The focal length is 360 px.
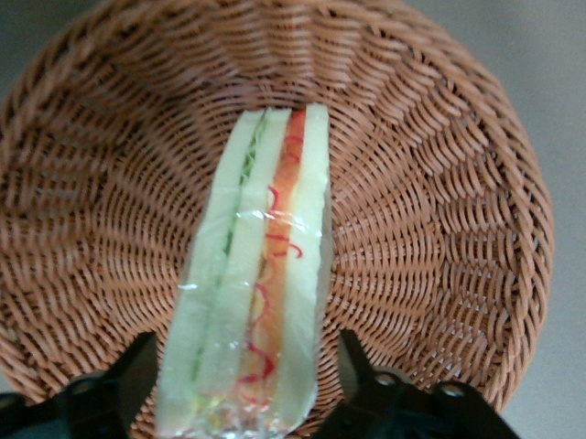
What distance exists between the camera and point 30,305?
0.639 ft

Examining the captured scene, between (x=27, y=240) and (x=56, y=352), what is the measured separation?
6.7cm

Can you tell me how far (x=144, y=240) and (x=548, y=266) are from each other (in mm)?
224

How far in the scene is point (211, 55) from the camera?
0.582ft

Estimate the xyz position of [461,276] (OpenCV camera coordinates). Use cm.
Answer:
(10.1, 3.2, 21.5)

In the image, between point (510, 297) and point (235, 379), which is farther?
point (510, 297)

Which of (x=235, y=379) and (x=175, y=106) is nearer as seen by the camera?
(x=235, y=379)

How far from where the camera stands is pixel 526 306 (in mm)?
184

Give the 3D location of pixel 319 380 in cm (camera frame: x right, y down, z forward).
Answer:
(1.6, 10.7, 24.3)

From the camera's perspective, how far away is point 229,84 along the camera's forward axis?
0.643ft

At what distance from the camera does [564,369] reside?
248 millimetres

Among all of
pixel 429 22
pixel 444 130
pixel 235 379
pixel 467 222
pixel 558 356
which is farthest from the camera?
pixel 558 356

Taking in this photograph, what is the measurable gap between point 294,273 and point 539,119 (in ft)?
0.616

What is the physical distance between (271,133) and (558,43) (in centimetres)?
18.0

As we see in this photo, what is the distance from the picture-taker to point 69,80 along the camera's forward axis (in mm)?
159

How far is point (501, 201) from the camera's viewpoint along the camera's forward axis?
182 millimetres

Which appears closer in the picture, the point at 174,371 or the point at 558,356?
the point at 174,371

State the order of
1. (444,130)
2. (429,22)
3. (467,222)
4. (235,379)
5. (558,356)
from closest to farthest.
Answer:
(235,379) → (429,22) → (444,130) → (467,222) → (558,356)

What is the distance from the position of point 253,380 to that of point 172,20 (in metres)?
0.153

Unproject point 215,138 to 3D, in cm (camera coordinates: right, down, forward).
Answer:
(-4.7, -5.0, 20.8)

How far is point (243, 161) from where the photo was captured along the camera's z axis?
16.3cm

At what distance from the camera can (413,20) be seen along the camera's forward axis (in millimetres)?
152

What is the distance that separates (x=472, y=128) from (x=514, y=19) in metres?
0.090
